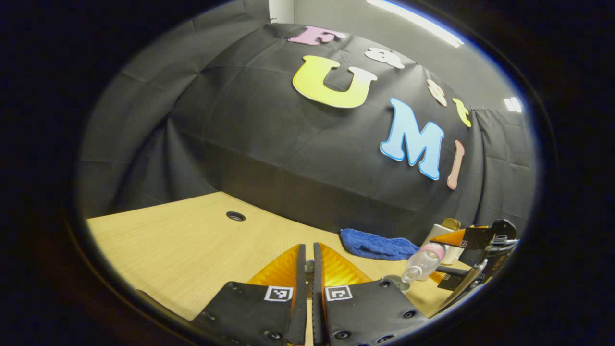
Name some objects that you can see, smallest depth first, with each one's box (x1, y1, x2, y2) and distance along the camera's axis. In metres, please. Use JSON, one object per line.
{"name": "blue cloth", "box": [340, 228, 419, 260], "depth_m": 0.417}
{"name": "yellow letter U", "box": [293, 55, 377, 108], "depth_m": 0.504}
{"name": "blue letter M", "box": [380, 98, 444, 180], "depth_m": 0.545}

